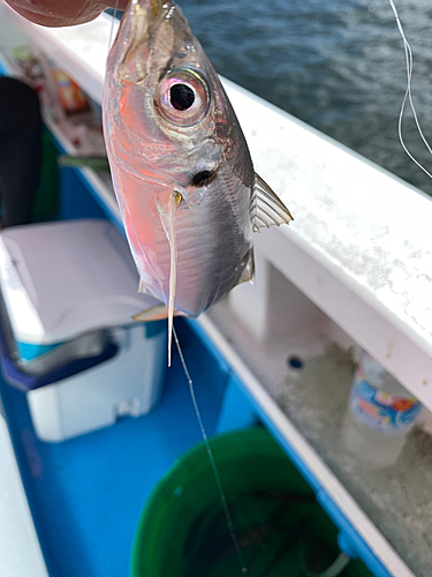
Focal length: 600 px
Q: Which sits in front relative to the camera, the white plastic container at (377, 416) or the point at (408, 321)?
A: The point at (408, 321).
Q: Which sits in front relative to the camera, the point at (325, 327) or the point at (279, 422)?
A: The point at (279, 422).
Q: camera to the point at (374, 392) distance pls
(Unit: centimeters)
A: 71.6 cm.
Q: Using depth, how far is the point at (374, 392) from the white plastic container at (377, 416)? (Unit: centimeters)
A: 3.0 cm.
